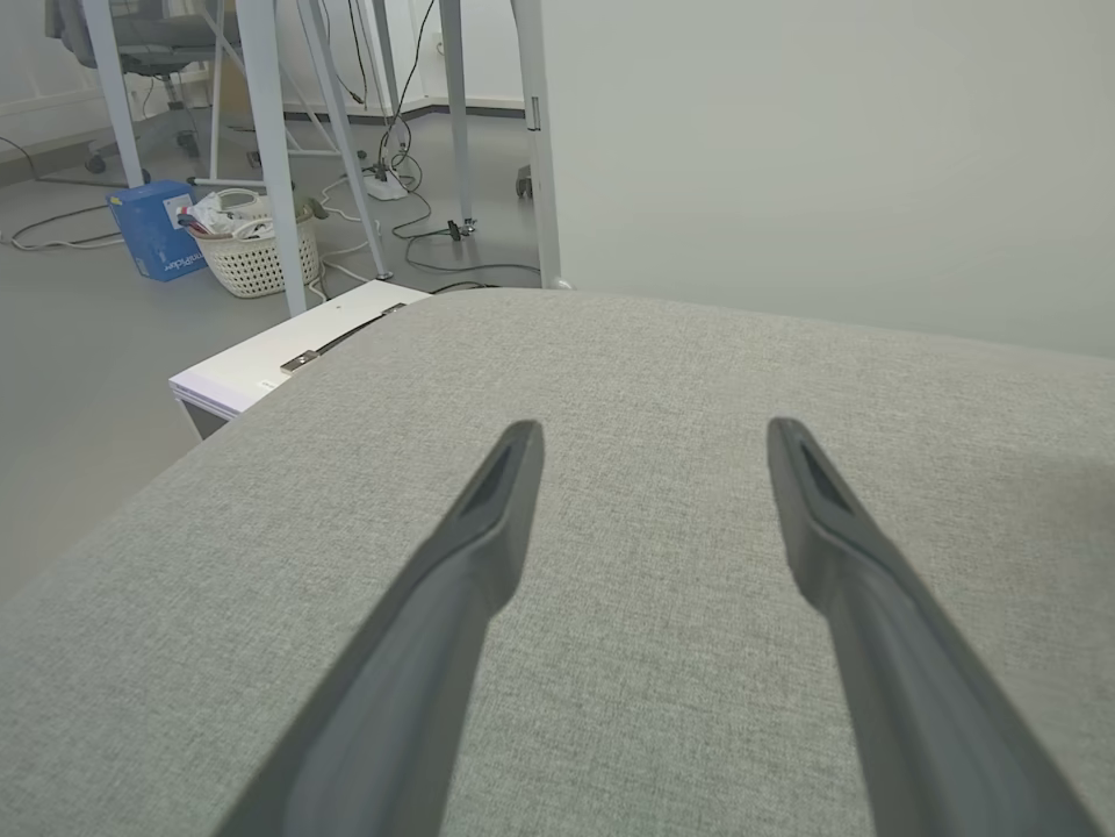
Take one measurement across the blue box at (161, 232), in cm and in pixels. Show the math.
Actual size ~ 21.2 cm
Opposite edges: (145, 183), (176, 277)
Apparent size = sqrt((176 - 145)**2 + (277 - 183)**2) = 99 px
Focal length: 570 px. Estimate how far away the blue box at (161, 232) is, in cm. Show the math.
Distance = focal length * actual size / apparent size = 570 * 21.2 / 99 = 122.1 cm
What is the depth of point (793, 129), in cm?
54.1
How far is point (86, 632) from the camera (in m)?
0.205
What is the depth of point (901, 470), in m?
0.261
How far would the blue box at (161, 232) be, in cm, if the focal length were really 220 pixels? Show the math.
Distance = focal length * actual size / apparent size = 220 * 21.2 / 99 = 47.1 cm
